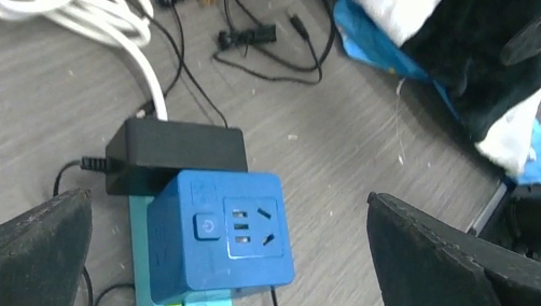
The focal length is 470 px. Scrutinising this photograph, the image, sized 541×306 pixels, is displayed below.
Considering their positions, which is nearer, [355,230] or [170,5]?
[170,5]

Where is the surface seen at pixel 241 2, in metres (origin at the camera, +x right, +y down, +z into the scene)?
(-0.027, -0.139, 0.426)

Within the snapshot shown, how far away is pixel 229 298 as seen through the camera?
0.269 metres

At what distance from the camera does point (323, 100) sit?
434mm

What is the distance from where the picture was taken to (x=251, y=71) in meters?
0.401

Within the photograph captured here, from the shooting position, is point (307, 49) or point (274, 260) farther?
point (307, 49)

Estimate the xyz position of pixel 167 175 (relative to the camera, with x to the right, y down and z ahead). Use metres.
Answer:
(-0.056, 0.012, 0.250)

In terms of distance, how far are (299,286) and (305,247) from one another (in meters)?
0.030

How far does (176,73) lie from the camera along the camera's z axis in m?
0.357

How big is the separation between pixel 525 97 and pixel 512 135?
4.2cm

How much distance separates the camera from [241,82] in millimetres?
390

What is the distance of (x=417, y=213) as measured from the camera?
4.61 inches

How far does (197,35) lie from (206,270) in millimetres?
231

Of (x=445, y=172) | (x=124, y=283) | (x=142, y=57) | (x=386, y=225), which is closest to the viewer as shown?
(x=386, y=225)

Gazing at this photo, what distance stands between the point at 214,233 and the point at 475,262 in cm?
14.9

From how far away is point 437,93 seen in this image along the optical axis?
534 mm

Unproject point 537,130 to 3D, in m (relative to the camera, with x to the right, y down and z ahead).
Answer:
(0.324, -0.027, 0.589)

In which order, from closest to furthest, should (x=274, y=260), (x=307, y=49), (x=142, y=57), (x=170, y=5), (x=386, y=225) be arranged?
(x=386, y=225) → (x=274, y=260) → (x=142, y=57) → (x=170, y=5) → (x=307, y=49)

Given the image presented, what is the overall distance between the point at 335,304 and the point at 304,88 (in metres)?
0.186

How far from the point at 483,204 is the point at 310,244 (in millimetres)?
233

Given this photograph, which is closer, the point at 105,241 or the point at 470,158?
the point at 105,241

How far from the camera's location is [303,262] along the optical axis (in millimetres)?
357

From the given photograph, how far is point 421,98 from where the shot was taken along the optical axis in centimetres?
51.4
